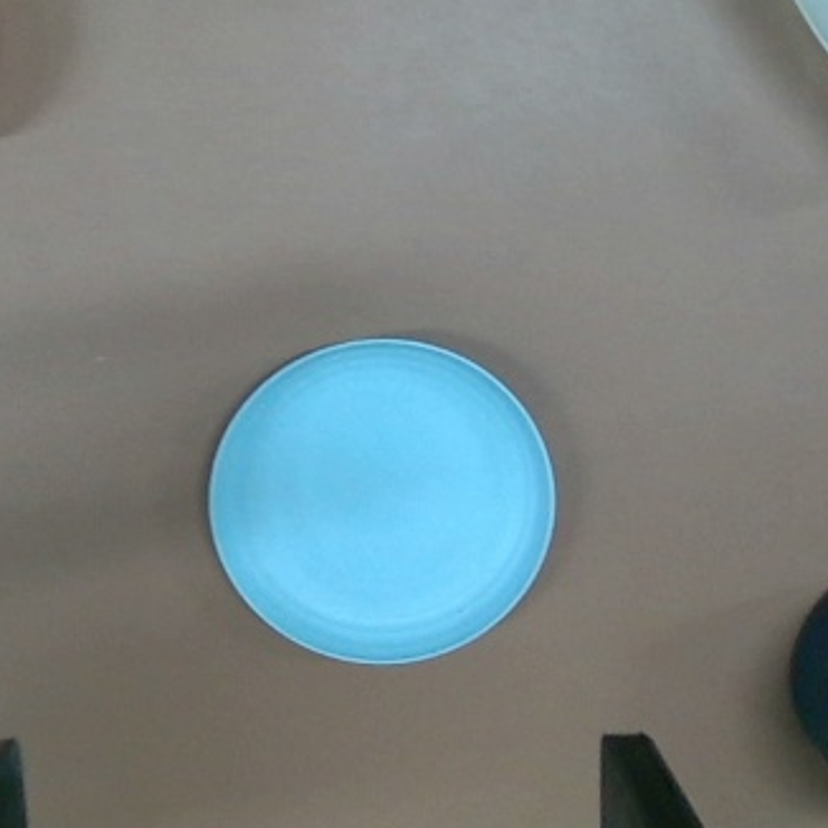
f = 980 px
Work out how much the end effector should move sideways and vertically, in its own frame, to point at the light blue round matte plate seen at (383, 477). Shift 0.016 m right and 0.039 m down.
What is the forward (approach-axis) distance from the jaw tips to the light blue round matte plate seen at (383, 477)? 0.424 m or so.
